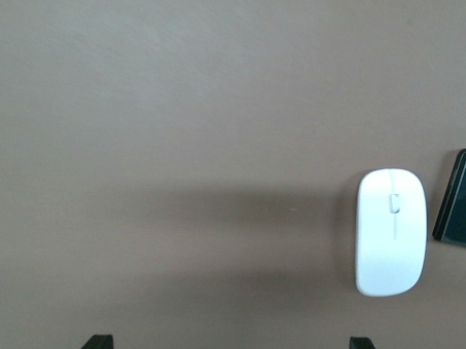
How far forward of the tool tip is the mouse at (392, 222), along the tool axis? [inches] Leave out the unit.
6.5

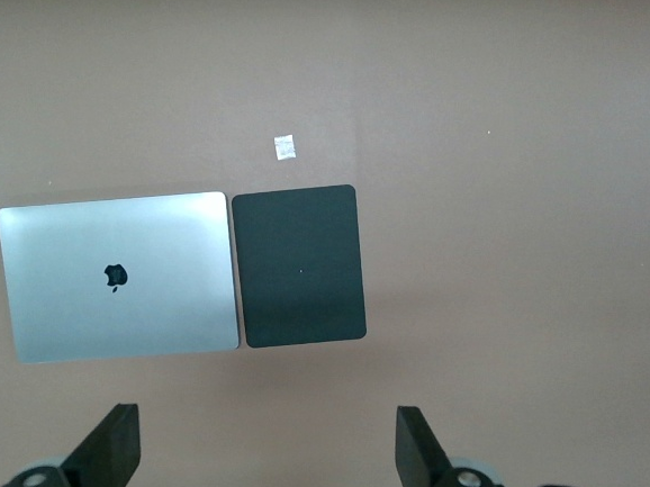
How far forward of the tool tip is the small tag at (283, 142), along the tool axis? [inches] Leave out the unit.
16.2

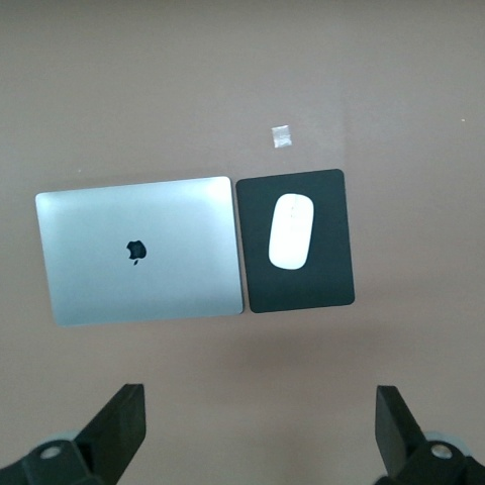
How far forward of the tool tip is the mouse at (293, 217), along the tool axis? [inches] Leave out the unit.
16.7

